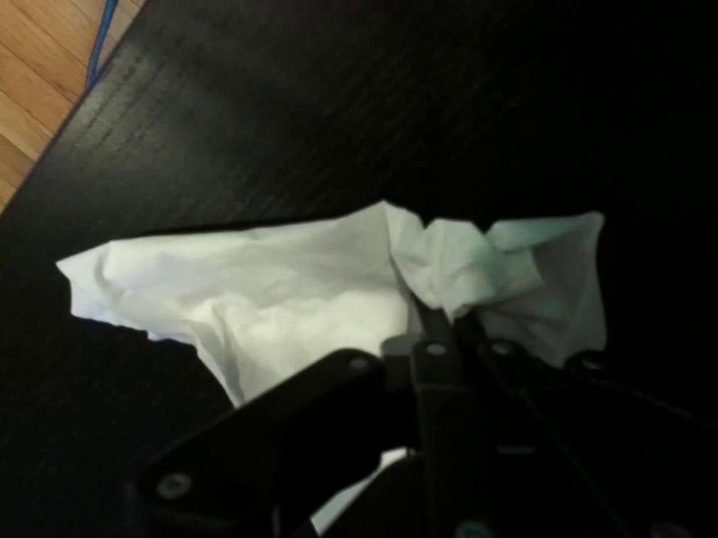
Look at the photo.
What's the depth of the point at (113, 484) in this frame? Tell me briefly. -> 21.5 cm, roughly.
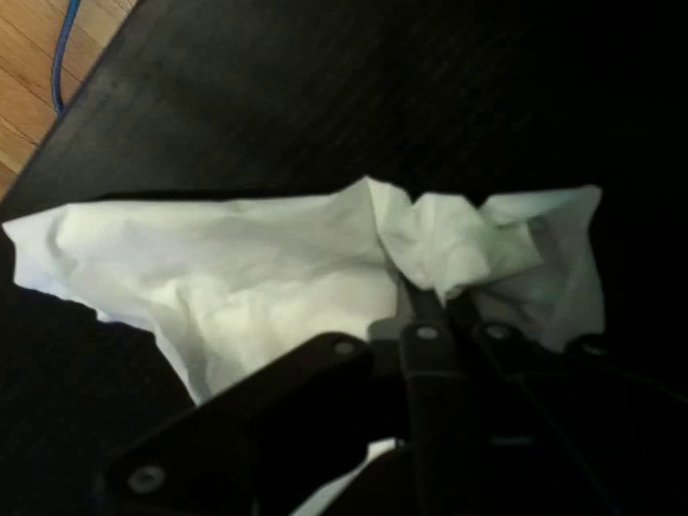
What's the depth of the point at (159, 39) in this frame? Tell me briefly. -> 15.4 cm, roughly.
